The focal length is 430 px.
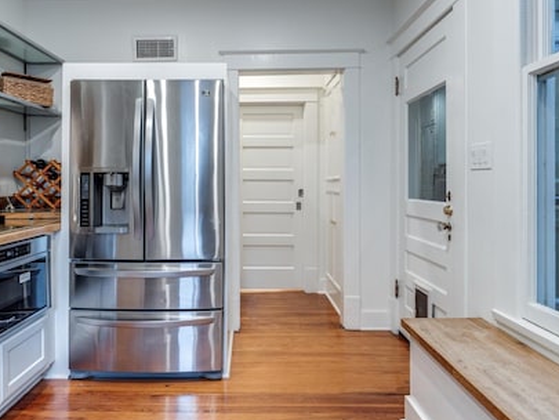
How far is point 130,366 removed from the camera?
2412mm

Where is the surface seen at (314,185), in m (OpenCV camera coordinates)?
(0.36, -0.26, 4.73)

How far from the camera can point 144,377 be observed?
2.48 m

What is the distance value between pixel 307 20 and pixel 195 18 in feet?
2.89

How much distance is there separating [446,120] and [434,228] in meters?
0.66

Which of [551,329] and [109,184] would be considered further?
[109,184]

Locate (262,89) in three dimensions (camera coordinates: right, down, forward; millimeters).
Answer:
(-192, -1294, 4603)

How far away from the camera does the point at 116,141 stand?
7.66 feet

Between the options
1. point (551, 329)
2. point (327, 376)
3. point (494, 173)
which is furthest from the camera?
point (327, 376)

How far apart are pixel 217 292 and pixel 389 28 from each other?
2.46m

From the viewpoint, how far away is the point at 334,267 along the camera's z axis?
13.5 ft

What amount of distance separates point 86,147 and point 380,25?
244 centimetres

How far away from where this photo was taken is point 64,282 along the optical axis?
2400 millimetres

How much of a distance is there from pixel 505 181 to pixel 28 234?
7.45 feet

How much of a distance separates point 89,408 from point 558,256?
2236 millimetres

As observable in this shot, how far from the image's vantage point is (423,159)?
3.01m

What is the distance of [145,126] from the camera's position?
2348 millimetres

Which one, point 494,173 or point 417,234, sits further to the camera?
point 417,234

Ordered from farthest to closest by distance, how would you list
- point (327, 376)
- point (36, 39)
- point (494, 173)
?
point (36, 39)
point (327, 376)
point (494, 173)

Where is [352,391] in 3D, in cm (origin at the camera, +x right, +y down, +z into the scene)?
(40, 101, 240)

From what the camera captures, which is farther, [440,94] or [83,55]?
[83,55]

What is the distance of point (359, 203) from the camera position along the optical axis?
350cm

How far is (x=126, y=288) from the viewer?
2.38 meters
